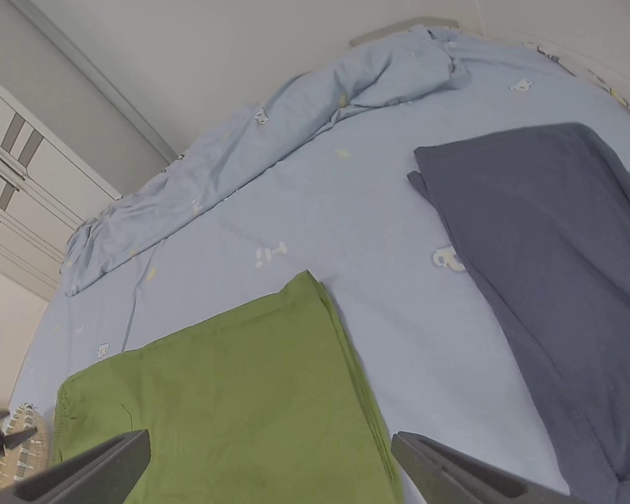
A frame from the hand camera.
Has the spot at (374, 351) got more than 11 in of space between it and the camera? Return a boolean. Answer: false
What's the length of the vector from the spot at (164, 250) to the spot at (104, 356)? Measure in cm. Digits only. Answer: 25.8
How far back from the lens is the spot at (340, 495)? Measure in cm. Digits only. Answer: 14.1
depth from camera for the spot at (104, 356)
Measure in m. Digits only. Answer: 0.380
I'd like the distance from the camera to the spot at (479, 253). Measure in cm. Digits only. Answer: 23.5
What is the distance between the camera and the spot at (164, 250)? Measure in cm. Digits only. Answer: 52.7
